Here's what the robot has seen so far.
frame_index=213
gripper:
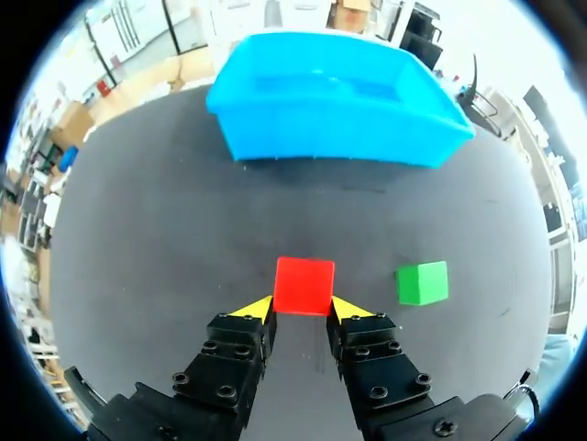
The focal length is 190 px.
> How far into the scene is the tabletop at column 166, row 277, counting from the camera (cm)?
13.0
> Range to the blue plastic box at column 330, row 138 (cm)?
14.3
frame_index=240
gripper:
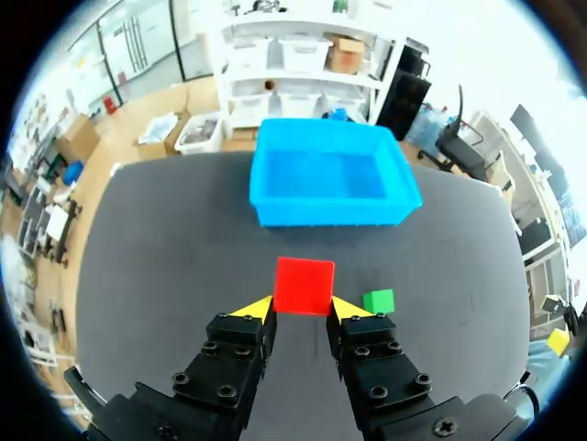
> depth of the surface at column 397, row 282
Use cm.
25.2
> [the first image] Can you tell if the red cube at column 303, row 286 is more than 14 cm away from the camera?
no
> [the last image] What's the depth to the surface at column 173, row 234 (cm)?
25.8
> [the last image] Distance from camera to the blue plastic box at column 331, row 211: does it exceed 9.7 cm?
yes
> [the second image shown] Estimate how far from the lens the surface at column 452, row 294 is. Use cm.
24.5
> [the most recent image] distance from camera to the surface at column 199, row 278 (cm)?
23.4
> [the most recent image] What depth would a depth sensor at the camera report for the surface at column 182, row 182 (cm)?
30.2
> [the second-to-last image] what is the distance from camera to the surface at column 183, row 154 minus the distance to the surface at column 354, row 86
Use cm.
-4.3
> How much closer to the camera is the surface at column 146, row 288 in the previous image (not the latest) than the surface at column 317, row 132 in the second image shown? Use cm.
18.1
